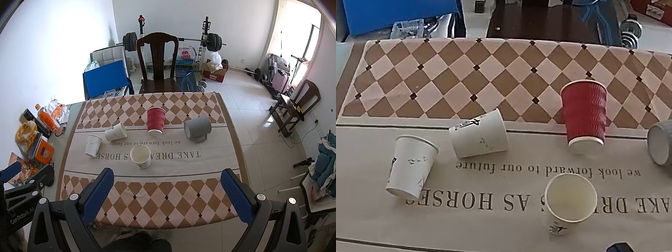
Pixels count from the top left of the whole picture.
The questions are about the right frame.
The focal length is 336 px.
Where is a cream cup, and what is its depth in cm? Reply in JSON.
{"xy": [569, 204], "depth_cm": 46.7}
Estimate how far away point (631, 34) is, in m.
1.704
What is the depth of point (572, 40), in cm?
124.0
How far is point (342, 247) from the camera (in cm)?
51.4
